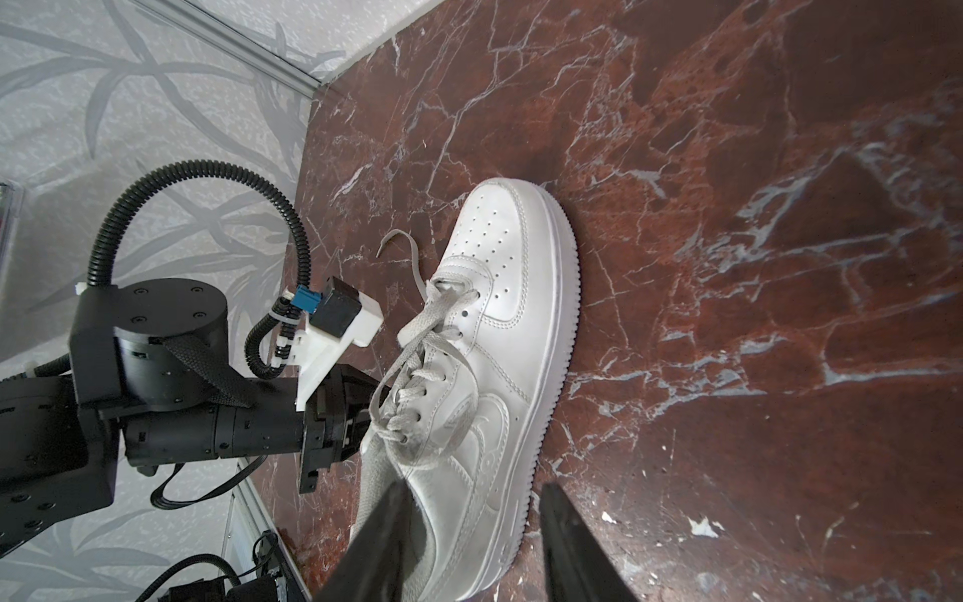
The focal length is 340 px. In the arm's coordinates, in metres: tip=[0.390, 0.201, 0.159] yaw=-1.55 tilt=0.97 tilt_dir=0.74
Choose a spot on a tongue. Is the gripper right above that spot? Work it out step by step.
Tongue: at (417, 365)
Spot straight below the gripper: (640, 434)
Offset right in the picture ~ -0.096 m
Offset up in the picture ~ 0.038 m
Picture right, in the arm's axes = (cos(yaw), sin(yaw)) = (cos(-1.55), sin(-1.55)) = (0.021, -1.000)
Picture up, in the arm's axes = (-sin(yaw), cos(yaw)) = (1.000, 0.021)
Move = offset right * picture right + offset up * picture up = -0.096 * (0.021, -1.000) + 0.038 * (1.000, 0.021) = (0.036, 0.097) m
Target = tip + move = (0.390, 0.201) + (0.036, 0.097) = (0.426, 0.298) m
Distance to move = sqrt(0.036**2 + 0.097**2) = 0.103 m
Lined up (within 0.02 m)? 0.103 >= 0.02, so no
